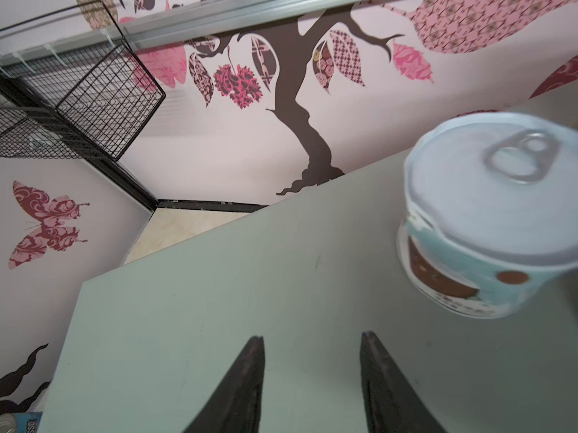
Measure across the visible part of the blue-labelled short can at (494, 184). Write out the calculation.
Real size ≈ 7.5 cm
Edge pixels: (455, 118), (550, 279)
Size in pixels = √((550 - 455)² + (279 - 118)²) = 187 px
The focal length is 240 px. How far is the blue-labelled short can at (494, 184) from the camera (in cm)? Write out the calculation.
Distance from the camera = focal length × real size / size in pixels = 240 × 7.5 / 187 = 9.6 cm
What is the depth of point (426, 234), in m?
0.100
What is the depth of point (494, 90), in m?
0.355
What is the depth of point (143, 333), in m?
0.165
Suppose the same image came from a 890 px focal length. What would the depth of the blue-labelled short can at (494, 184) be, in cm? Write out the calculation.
Distance from the camera = focal length × real size / size in pixels = 890 × 7.5 / 187 = 35.7 cm
